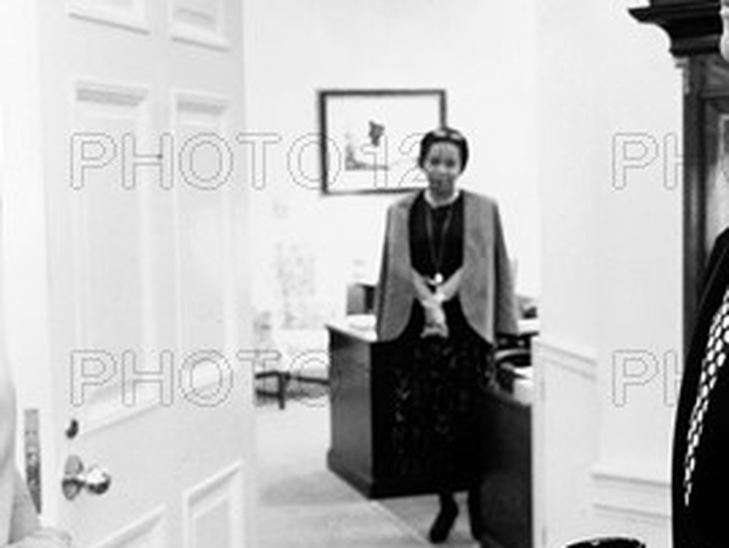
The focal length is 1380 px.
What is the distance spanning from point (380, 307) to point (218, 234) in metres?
2.91

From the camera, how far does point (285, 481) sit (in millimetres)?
6784

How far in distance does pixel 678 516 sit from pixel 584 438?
2.57m

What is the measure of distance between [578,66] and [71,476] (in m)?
2.41

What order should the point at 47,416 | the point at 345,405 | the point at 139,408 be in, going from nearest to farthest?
the point at 47,416 → the point at 139,408 → the point at 345,405

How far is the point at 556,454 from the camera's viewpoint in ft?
14.0

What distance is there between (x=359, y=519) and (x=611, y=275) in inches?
125

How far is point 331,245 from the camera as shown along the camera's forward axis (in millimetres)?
9979

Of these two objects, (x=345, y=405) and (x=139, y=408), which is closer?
(x=139, y=408)

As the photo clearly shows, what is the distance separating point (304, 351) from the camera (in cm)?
929

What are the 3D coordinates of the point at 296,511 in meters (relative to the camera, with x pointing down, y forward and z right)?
(1.06, 6.16, -0.30)

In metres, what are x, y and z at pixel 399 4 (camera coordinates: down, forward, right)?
(-1.98, 10.06, 0.26)

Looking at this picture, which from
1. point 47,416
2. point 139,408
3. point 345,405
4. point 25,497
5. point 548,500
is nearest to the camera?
point 25,497

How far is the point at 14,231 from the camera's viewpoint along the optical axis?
2238 mm

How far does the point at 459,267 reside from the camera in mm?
5807

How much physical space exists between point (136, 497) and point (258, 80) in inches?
290

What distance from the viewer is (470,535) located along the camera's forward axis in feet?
18.7

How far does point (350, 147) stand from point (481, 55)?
1182mm

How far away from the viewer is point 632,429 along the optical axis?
3048 millimetres

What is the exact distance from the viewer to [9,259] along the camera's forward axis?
2242 mm

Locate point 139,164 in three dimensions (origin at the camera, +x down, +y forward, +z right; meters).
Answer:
(-0.22, 2.70, -0.44)

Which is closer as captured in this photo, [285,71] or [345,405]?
[345,405]

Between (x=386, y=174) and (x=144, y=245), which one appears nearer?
(x=144, y=245)
